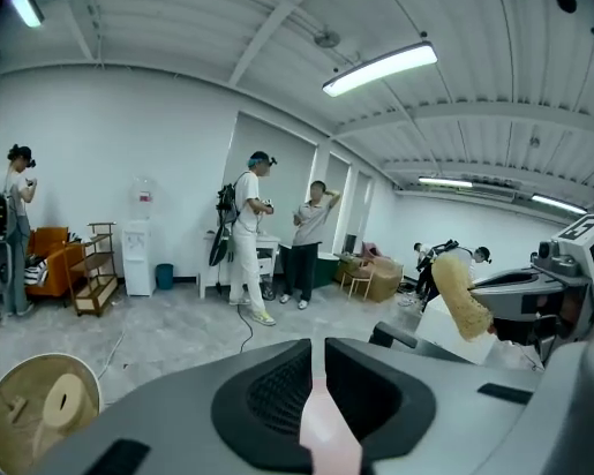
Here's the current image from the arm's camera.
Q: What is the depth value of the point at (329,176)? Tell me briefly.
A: The camera sees the point at (329,176) at a depth of 337 cm.
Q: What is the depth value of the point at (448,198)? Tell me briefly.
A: The camera sees the point at (448,198) at a depth of 352 cm.
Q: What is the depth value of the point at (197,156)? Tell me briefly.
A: The camera sees the point at (197,156) at a depth of 196 cm.
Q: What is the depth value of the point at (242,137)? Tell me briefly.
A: The camera sees the point at (242,137) at a depth of 230 cm.
